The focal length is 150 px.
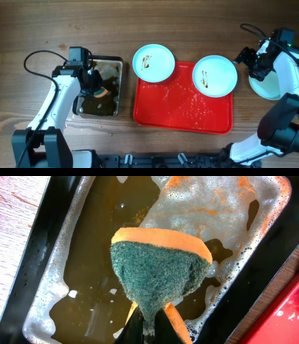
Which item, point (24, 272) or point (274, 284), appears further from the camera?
point (274, 284)

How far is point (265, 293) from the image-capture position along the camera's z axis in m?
0.186

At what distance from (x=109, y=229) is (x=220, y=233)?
106mm

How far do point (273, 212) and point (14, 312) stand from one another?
254mm

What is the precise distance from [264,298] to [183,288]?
16.6 cm

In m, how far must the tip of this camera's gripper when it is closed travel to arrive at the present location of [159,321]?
0.022

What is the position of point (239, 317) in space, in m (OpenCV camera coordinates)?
(0.085, 0.054, 0.143)

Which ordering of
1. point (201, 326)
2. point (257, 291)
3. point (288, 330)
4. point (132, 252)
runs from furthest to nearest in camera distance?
point (288, 330)
point (201, 326)
point (257, 291)
point (132, 252)

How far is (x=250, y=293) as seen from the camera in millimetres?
141

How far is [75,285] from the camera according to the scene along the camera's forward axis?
14.7 centimetres

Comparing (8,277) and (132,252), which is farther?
(8,277)

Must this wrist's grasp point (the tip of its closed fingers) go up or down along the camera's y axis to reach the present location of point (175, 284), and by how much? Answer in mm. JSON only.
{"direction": "up", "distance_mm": 21}

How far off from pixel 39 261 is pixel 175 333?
0.121m

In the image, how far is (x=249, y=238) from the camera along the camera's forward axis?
0.153 meters

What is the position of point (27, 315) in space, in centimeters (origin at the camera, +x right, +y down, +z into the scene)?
(-11.9, 5.4, 14.6)

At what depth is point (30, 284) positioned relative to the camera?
12.7 centimetres

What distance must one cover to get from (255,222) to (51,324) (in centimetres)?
23.0

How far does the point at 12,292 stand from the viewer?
0.112 metres

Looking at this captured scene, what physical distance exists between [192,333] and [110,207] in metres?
0.164

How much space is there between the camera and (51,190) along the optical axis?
9.9 cm

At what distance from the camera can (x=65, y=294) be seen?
0.148 m

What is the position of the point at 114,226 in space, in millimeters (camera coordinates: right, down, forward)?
(-32, -30, 136)

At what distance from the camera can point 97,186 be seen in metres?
0.125

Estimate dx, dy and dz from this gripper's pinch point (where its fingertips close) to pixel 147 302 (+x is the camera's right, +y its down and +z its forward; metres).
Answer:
(-0.001, -0.012, -0.016)

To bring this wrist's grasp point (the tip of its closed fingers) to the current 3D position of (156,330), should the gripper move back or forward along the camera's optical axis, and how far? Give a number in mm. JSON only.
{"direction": "back", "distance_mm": 27}

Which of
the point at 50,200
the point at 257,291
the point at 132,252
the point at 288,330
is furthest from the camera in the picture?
the point at 288,330

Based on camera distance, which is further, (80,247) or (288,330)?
(288,330)
